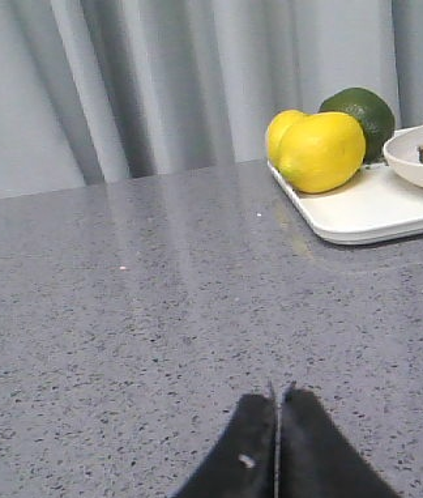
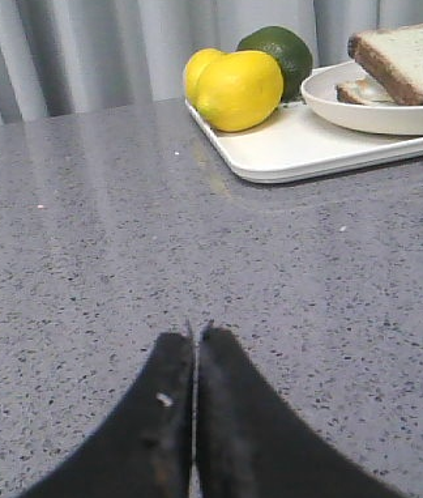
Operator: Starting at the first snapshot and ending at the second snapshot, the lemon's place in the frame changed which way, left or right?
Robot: left
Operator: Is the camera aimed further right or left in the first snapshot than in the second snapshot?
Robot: left
